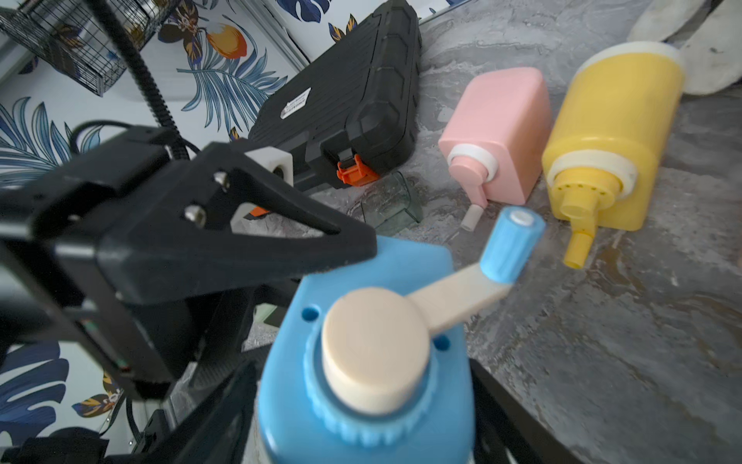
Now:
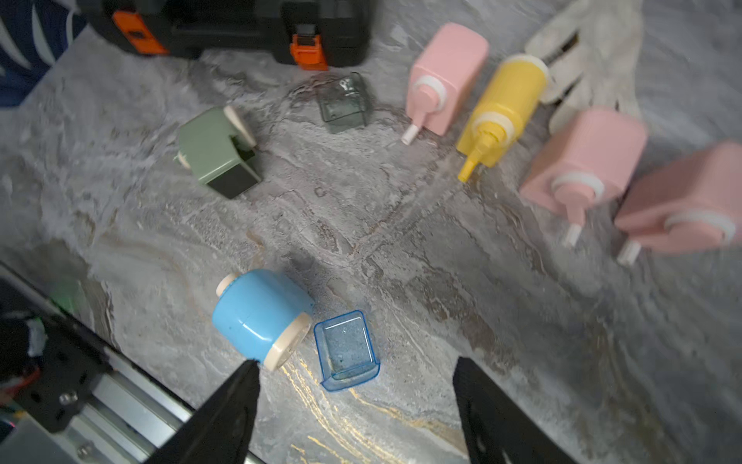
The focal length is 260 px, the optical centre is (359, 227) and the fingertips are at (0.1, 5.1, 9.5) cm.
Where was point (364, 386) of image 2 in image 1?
out of view
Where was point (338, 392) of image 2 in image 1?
out of view
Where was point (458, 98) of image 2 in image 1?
[512, 153]
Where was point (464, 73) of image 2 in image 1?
[508, 122]
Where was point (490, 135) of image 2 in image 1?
[580, 189]
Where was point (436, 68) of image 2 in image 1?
[467, 133]
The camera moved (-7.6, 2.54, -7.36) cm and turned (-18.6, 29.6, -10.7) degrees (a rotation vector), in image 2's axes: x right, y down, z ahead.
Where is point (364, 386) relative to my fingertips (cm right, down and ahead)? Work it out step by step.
In image 1: out of view, so can't triangulate
Depth ≈ 25.7 cm
Right of the camera ≈ 0.5 cm
Down from the camera ≈ 14.7 cm
Offset = (right, down, depth) - fingertips = (0.5, 14.7, 25.7) - (0.1, 5.1, 9.5) = (0.4, 9.6, 16.2) cm
Would the fingertips close on that exact spot? no
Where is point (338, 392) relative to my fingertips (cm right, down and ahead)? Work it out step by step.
In image 1: out of view, so can't triangulate
Depth ≈ 25.7 cm
Right of the camera ≈ -2.1 cm
Down from the camera ≈ 15.3 cm
Offset = (right, down, depth) - fingertips = (-2.1, 15.3, 25.7) - (0.1, 5.1, 9.5) = (-2.2, 10.2, 16.2) cm
Would the fingertips close on that exact spot? no
